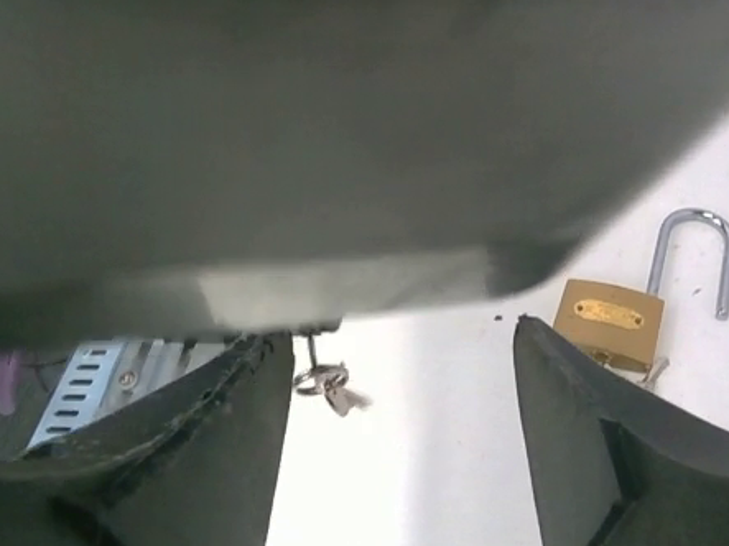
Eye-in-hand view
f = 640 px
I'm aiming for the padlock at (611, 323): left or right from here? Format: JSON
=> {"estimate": "right"}
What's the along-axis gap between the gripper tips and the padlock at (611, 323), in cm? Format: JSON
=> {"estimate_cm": 11.6}
